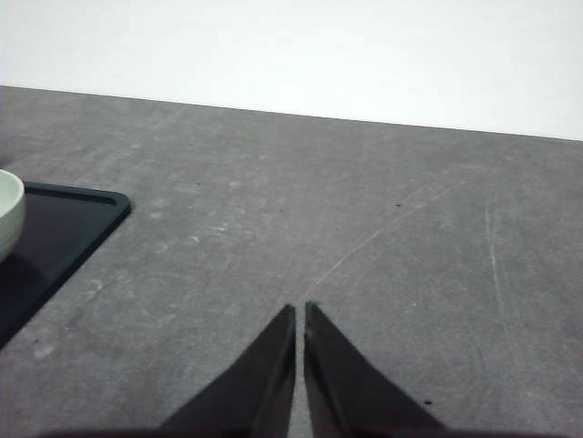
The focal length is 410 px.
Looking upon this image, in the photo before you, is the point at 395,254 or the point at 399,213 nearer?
the point at 395,254

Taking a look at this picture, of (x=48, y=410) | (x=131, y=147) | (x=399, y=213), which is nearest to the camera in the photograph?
(x=48, y=410)

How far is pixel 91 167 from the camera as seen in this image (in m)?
0.492

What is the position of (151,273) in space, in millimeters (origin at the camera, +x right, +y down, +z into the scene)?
(-112, 44, 336)

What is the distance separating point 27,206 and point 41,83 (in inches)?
18.04

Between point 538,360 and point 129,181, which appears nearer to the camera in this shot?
point 538,360

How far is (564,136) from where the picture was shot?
0.676 meters

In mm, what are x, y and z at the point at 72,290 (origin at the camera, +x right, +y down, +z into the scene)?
(-163, 53, 314)

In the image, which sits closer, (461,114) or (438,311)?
(438,311)

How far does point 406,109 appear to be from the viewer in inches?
27.11

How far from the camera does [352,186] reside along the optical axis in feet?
1.613

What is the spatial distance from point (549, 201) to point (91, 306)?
1.618 ft

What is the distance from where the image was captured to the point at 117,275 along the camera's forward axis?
33.1 cm

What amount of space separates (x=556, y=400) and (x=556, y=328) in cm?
7.0

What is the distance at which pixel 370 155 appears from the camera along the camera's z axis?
579mm

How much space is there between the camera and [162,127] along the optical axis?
619mm

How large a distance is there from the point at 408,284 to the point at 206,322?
165mm

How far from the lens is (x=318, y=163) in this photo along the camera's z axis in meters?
0.542

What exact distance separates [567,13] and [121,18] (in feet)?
2.233

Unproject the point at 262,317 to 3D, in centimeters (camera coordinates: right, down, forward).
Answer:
(-2.1, 7.1, 30.0)

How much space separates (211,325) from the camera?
0.291 metres

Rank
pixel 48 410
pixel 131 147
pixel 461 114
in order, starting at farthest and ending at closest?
1. pixel 461 114
2. pixel 131 147
3. pixel 48 410

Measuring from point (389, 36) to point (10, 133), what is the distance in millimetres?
559
